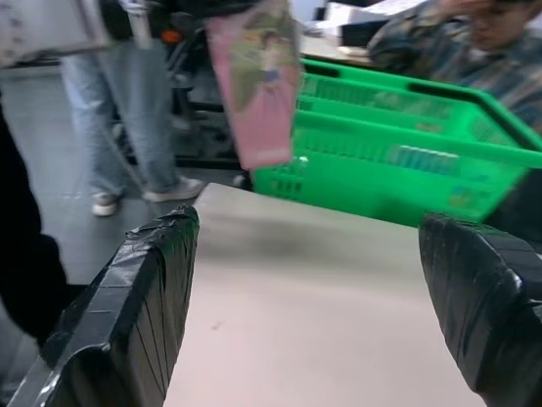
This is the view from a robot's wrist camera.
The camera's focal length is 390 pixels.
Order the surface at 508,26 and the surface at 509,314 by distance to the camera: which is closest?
the surface at 509,314
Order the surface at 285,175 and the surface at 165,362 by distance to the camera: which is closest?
the surface at 165,362
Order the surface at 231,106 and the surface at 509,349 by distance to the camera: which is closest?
the surface at 509,349
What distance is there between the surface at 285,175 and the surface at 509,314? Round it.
52 centimetres
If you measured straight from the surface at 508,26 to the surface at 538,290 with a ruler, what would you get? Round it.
103 centimetres
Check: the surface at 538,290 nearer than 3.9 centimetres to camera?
no
